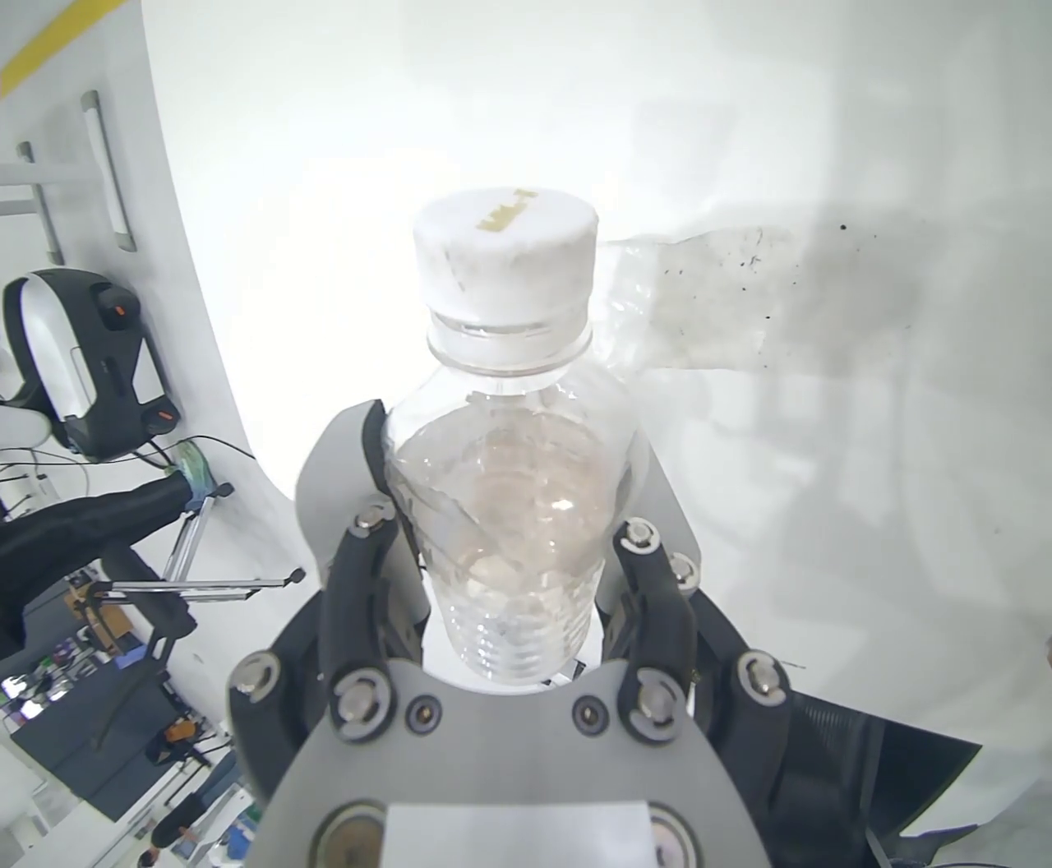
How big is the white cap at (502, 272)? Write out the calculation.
True span ≈ 3.8 cm
Opposite edges: (497, 369), (508, 187)
Span in pixels = √((508 − 497)² + (369 − 187)²) = 182 px
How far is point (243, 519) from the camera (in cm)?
169.0
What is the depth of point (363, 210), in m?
0.174
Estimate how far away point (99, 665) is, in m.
3.196
